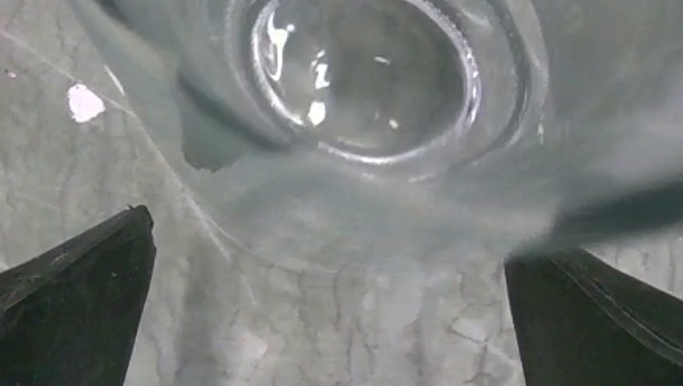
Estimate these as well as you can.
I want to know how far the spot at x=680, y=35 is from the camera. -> The depth is 202 mm.
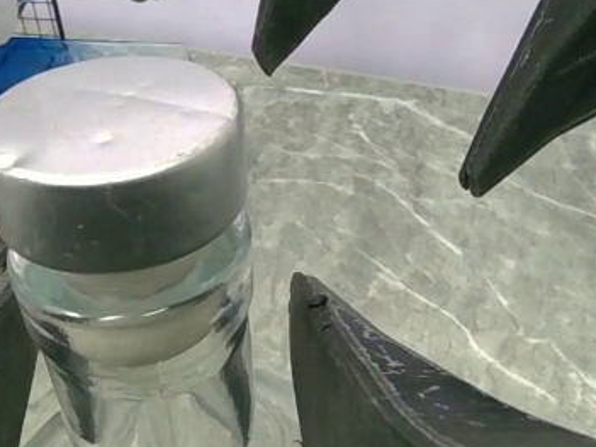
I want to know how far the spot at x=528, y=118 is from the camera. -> The depth is 202 mm.
